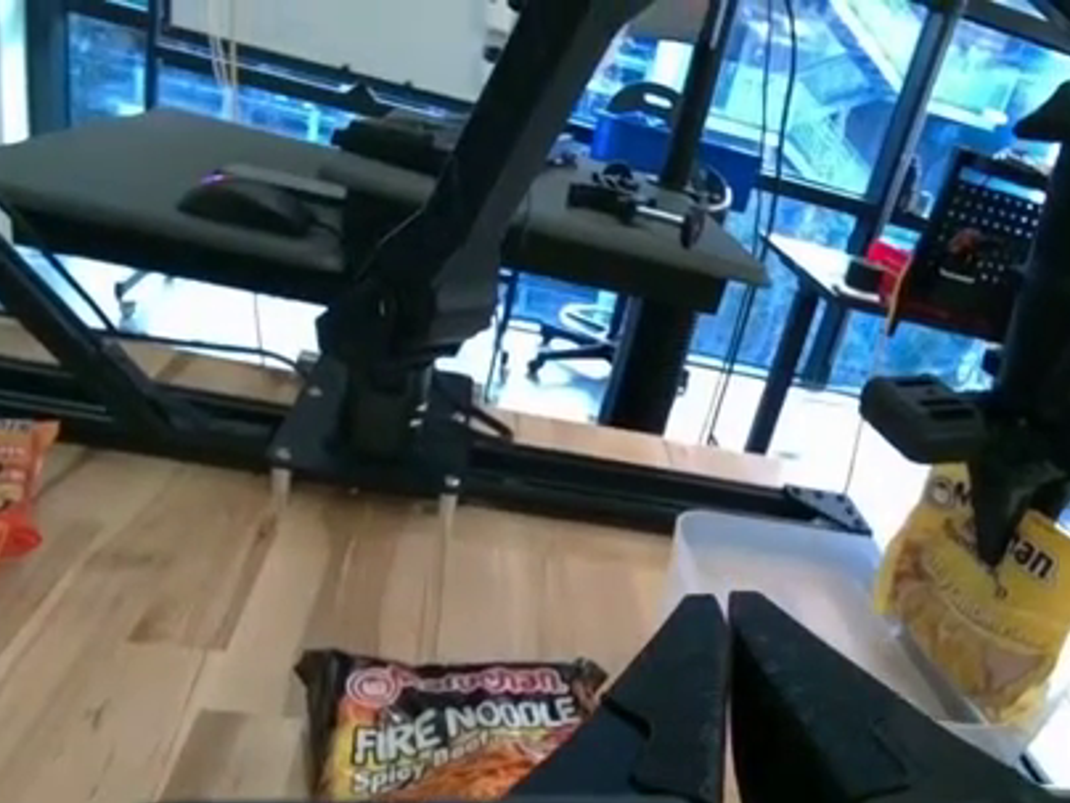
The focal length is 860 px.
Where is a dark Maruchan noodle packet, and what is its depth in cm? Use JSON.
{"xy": [433, 732], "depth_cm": 35.4}
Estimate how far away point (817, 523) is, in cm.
69.3
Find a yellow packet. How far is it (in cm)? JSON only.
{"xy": [991, 621], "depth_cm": 44.0}
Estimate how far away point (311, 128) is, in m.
2.91
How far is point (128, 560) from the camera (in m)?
0.45
